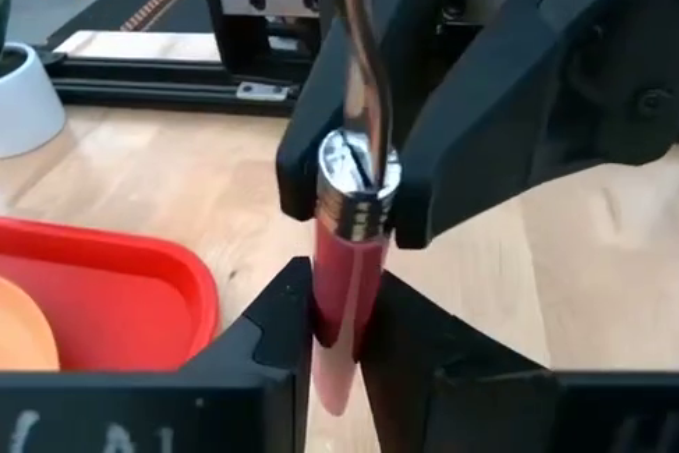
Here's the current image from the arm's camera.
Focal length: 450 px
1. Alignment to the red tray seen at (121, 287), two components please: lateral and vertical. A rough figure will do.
left: 127 millimeters, down: 103 millimeters
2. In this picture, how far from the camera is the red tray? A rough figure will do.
310 millimeters
